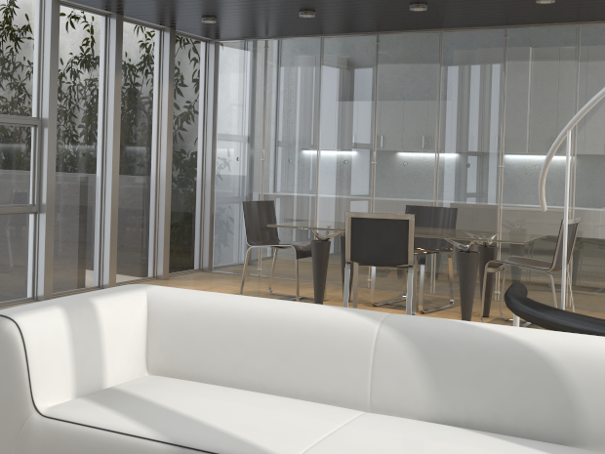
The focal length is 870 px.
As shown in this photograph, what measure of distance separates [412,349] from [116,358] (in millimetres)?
1204

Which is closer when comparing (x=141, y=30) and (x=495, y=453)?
(x=495, y=453)

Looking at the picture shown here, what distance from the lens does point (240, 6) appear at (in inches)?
303

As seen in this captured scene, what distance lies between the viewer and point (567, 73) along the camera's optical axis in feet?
27.2

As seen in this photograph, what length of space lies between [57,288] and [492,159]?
436cm

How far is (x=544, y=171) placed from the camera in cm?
419

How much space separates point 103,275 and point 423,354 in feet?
19.0

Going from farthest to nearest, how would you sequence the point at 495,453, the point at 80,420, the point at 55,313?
the point at 55,313 → the point at 80,420 → the point at 495,453

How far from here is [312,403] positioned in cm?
330

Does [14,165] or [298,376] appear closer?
[298,376]

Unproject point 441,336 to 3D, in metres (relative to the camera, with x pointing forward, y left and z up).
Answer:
(3.20, -0.50, -0.40)

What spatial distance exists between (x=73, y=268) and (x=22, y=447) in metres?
5.18

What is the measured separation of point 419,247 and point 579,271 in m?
1.52

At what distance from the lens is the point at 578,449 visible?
290 cm

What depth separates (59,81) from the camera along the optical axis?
25.5ft

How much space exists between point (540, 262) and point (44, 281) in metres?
4.28

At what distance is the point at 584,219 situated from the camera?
326 inches

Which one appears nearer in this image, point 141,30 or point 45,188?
point 45,188

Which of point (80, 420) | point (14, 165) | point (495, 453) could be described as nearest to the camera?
point (495, 453)

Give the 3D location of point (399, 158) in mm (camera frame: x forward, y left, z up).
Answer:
(9025, -1008, 713)

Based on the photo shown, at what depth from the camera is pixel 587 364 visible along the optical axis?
296 cm

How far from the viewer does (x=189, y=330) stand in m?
3.63

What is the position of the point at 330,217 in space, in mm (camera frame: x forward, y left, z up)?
(9425, -300, 109)
